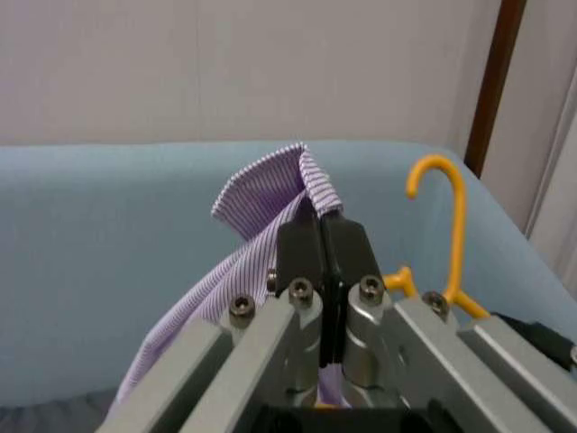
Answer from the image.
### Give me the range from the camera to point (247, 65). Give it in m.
around 0.659 m

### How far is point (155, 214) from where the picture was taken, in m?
around 0.570 m

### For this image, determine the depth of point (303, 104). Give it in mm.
around 718 mm

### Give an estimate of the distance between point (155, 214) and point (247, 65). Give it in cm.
around 31.5 cm

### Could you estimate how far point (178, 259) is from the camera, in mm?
around 605 mm

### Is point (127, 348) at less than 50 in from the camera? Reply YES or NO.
YES

